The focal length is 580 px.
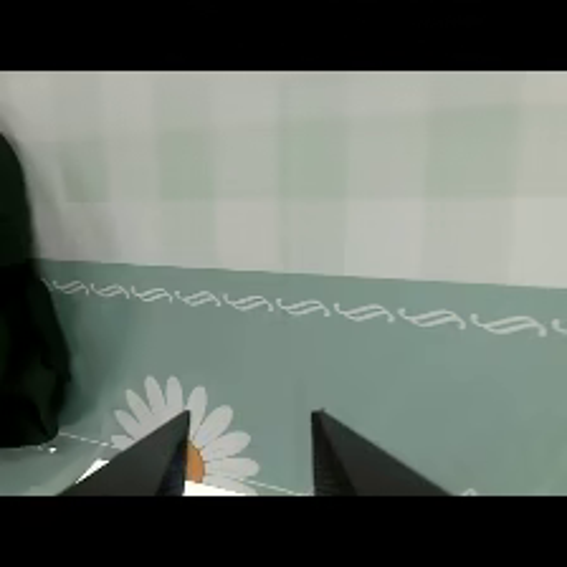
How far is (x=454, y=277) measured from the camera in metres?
0.283

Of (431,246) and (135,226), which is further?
(135,226)

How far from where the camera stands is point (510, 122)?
25.8 centimetres

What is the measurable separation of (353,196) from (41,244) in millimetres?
229

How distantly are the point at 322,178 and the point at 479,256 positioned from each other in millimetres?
88

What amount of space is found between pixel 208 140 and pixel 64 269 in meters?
0.146

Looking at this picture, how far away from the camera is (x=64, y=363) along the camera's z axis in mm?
421

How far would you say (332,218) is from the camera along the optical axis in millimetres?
306

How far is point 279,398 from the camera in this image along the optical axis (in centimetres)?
34.4

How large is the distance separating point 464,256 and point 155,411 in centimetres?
22.2

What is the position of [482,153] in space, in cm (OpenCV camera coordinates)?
(10.8, -7.4, 26.5)

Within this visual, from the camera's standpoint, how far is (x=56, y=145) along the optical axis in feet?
1.259

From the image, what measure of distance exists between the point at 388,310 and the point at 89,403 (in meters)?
0.233

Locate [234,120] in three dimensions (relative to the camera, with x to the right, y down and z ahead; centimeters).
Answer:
(-0.6, -10.8, 32.0)

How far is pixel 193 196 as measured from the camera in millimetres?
342

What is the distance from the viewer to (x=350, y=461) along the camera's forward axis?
15.2 centimetres

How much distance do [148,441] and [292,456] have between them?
19.8cm

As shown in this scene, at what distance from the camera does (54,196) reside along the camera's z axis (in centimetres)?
39.5

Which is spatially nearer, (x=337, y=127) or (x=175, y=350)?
(x=337, y=127)

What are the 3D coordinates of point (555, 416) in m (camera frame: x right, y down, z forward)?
(0.144, 0.047, 0.271)
